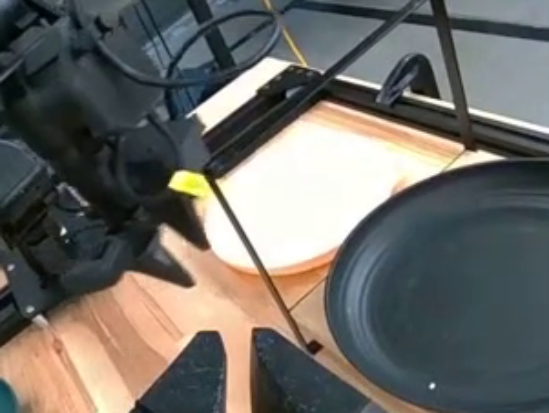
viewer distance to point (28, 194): 56 cm.
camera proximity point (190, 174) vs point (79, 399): Point (190, 174).
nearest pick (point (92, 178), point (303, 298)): Point (92, 178).
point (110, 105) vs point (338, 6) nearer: Point (110, 105).
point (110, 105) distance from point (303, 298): 25 cm.
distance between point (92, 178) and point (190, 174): 7 cm.
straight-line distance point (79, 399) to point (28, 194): 20 cm.
